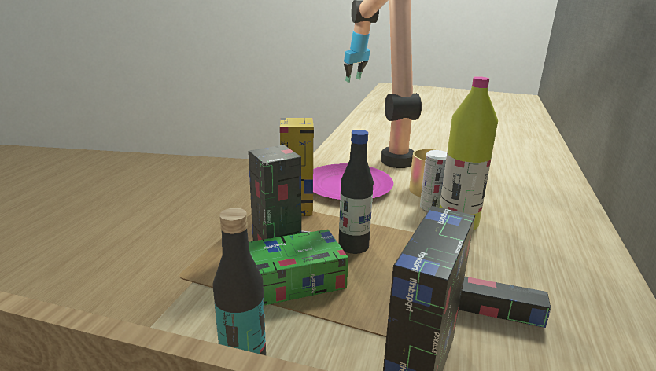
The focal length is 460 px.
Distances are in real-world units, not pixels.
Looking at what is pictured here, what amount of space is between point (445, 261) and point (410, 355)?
0.386 ft

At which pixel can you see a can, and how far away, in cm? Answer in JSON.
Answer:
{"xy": [433, 179], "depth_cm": 99.5}

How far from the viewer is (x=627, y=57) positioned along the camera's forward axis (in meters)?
1.05

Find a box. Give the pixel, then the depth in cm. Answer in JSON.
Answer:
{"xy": [427, 293], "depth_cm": 46.8}

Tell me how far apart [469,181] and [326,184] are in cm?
37.4

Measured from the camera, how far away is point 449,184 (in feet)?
3.07

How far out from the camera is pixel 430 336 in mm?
486

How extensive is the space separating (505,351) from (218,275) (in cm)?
41.7

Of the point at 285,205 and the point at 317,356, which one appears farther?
the point at 285,205

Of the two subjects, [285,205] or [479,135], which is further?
[479,135]

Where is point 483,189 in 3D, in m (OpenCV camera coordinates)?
(0.317, 0.009, 0.930)

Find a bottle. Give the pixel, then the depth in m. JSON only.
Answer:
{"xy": [356, 197], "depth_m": 0.815}

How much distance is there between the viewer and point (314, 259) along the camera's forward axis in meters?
0.73

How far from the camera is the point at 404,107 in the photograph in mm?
1207

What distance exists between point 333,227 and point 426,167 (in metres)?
0.25

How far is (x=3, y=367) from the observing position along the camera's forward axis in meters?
0.42

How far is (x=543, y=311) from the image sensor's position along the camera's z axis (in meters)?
0.68

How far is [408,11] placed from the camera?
1196 millimetres

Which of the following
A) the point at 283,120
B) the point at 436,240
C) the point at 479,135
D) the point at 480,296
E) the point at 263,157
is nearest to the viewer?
the point at 436,240

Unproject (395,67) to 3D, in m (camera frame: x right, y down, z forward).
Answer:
(0.179, -0.313, 1.213)
